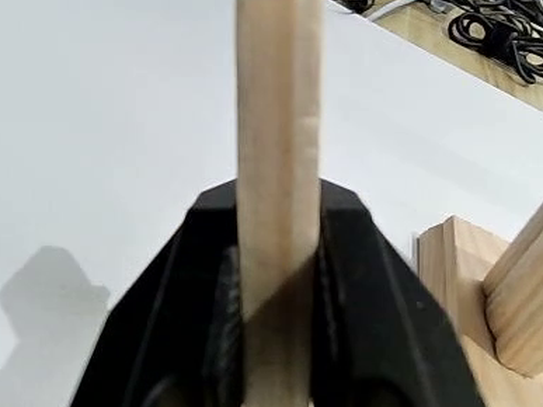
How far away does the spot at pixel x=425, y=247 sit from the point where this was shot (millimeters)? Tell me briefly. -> It's roughly 224 mm from the lens.
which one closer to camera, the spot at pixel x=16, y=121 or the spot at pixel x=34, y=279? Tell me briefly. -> the spot at pixel x=34, y=279
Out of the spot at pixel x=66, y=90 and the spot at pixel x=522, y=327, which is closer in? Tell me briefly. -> The spot at pixel x=522, y=327 is the nearer one.
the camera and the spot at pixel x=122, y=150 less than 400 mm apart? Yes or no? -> Yes
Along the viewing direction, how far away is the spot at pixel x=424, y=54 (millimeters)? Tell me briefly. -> Its depth is about 396 mm.
